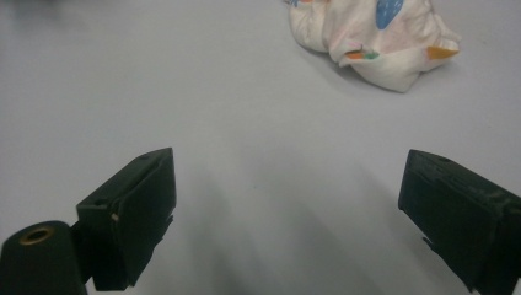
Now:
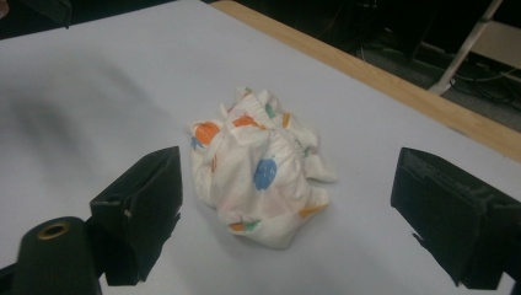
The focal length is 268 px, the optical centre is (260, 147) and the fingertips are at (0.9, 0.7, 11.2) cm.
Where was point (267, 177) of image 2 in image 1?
[390, 11]
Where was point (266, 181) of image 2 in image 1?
[387, 17]
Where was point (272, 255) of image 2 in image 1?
[387, 98]
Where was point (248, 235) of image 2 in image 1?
[366, 64]
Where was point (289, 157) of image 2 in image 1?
out of view
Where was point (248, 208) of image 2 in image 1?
[368, 40]
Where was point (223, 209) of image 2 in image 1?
[338, 39]
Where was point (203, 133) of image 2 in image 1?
out of view
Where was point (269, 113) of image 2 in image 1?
out of view
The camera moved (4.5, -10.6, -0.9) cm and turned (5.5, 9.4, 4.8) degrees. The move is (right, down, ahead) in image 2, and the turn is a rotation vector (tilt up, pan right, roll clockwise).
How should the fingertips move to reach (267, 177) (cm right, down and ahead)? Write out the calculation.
Match in image 1: (390, 11)
Lens distortion: small
Corrected for the turn = (390, 11) rotated by (-5.5, -9.4, -4.8) degrees = (326, 41)
Shift in y = 41 - 177 = -136 px
Pixels from centre = 41 - 147 = -106 px
Depth = (focal length * move down - pixels from centre * move ahead) / shift = (268 * (-10.6) - (-106) * (-0.9)) / (-136) = (-2840.8 - 95.4) / (-136) = -2936.2 / (-136) = 21.6 cm
Right of the camera = (x - centre x) * depth / focal length = (267 - 260) * 21.6 / 268 = 0.6 cm
Down from the camera = (y - centre y) * depth / focal length = (177 - 147) * 21.6 / 268 = 2.4 cm
From the fingertips = (right, down, depth) - fingertips = (0.6, 2.4, 21.6) - (0.9, 0.7, 11.2) = (-0.3, 1.7, 10.4) cm
Between the fingers? no
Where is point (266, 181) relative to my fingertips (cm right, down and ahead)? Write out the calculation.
Match in image 1: (387, 17)
Lens distortion: small
Corrected for the turn = (387, 17) rotated by (-5.5, -9.4, -4.8) degrees = (324, 46)
Shift in y = 46 - 181 = -135 px
Pixels from centre = 46 - 147 = -101 px
Depth = (focal length * move down - pixels from centre * move ahead) / shift = (268 * (-10.6) - (-101) * (-0.9)) / (-135) = (-2840.8 - 90.9) / (-135) = -2931.7 / (-135) = 21.7 cm
Right of the camera = (x - centre x) * depth / focal length = (266 - 260) * 21.7 / 268 = 0.5 cm
Down from the camera = (y - centre y) * depth / focal length = (181 - 147) * 21.7 / 268 = 2.8 cm
From the fingertips = (right, down, depth) - fingertips = (0.5, 2.8, 21.7) - (0.9, 0.7, 11.2) = (-0.4, 2.1, 10.5) cm
Between the fingers? no
